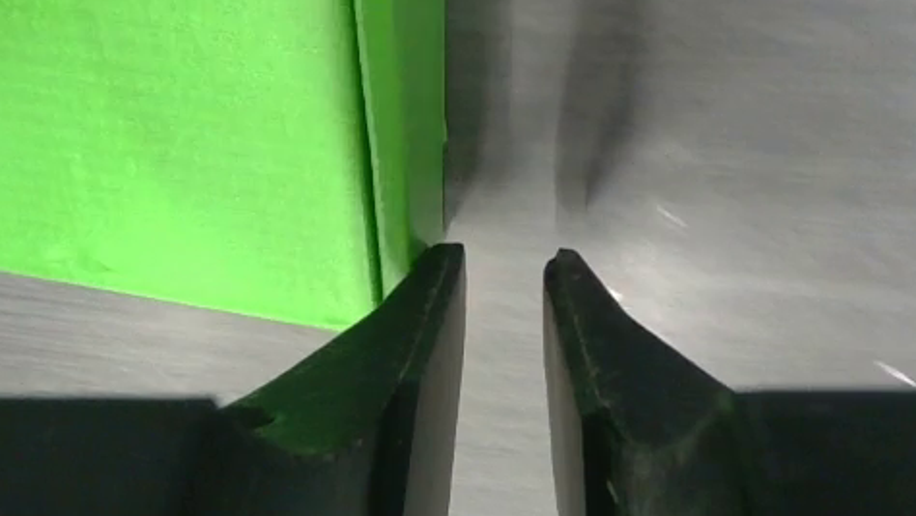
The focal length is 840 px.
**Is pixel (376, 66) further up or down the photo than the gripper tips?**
Up

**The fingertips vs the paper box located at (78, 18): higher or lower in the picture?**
Lower

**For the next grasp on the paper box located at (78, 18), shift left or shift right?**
Left

